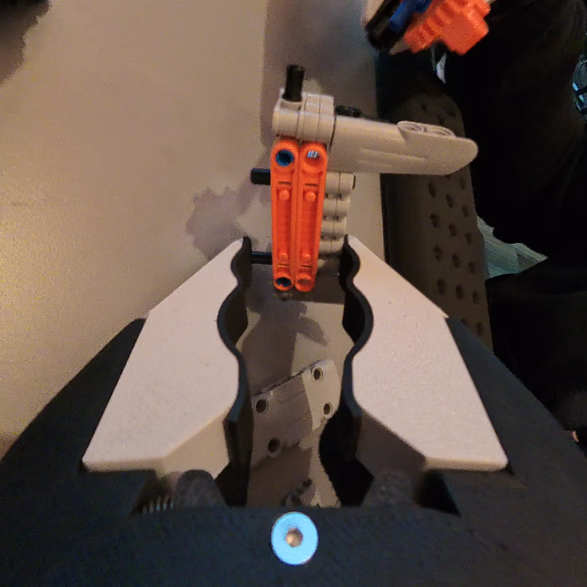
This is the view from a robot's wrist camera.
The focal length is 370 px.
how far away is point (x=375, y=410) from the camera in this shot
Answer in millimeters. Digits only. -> 71
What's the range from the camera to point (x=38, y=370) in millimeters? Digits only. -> 107
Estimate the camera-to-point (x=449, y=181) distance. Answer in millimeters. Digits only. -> 257
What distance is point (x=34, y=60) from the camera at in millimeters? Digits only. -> 117
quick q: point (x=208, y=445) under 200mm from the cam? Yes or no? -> yes
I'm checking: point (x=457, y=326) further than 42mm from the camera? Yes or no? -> yes
